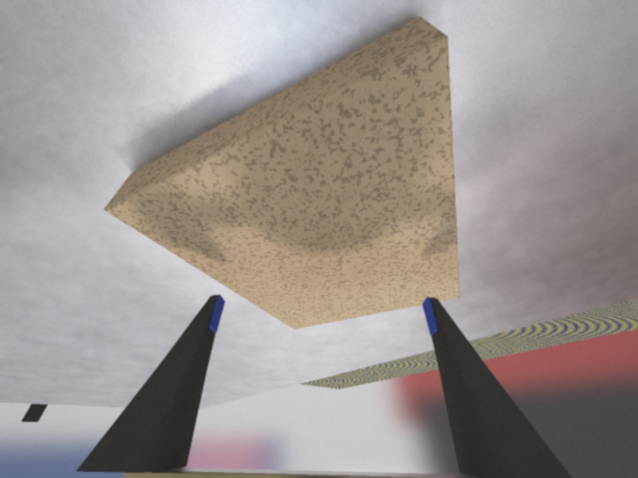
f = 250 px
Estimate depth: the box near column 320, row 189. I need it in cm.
The box near column 320, row 189 sits about 10.0 cm away.
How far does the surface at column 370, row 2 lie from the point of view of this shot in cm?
The depth is 7.8 cm.
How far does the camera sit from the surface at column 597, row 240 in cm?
Close to 17.6 cm.
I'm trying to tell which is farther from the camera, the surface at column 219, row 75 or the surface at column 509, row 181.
The surface at column 509, row 181 is further away.
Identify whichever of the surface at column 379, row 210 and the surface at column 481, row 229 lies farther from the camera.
The surface at column 481, row 229 sits farther back.
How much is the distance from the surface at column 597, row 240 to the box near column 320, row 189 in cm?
21.2 cm
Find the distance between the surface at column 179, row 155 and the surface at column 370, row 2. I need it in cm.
I get 8.8 cm.
